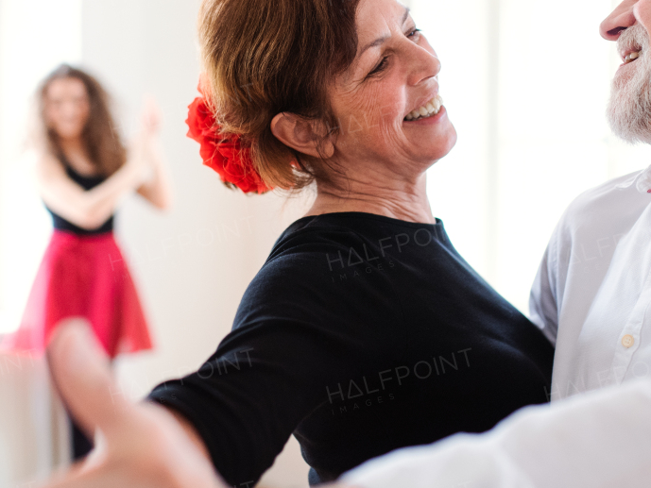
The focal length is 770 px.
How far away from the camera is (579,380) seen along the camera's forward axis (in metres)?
1.22

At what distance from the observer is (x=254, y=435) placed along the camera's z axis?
81cm

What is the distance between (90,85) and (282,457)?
2.19 m

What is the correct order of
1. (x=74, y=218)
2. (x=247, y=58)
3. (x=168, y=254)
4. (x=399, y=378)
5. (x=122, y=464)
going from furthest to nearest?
(x=168, y=254) → (x=74, y=218) → (x=247, y=58) → (x=399, y=378) → (x=122, y=464)

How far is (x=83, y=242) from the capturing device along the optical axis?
3.49 metres

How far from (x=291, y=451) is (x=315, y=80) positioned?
3244 mm

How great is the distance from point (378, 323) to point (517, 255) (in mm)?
2964

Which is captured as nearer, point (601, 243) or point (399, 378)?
point (399, 378)

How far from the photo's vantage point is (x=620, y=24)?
1.37m

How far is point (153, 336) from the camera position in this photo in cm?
409

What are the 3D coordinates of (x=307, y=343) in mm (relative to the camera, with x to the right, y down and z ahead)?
(-23, 126, 991)

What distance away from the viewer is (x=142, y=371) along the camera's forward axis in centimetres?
412

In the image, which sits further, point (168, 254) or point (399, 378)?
point (168, 254)

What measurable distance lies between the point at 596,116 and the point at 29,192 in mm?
2881

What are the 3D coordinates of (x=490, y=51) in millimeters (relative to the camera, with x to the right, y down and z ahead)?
(852, -994, 3899)

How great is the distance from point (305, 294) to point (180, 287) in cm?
322

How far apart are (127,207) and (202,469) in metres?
3.64

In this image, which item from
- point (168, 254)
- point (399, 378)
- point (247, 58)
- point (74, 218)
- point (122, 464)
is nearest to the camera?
point (122, 464)

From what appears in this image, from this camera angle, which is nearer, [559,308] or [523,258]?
[559,308]

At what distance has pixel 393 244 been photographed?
1.27 m

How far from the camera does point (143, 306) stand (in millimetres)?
3786

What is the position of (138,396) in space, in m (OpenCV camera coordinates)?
(-0.97, 0.79, 4.01)

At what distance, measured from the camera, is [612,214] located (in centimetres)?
145
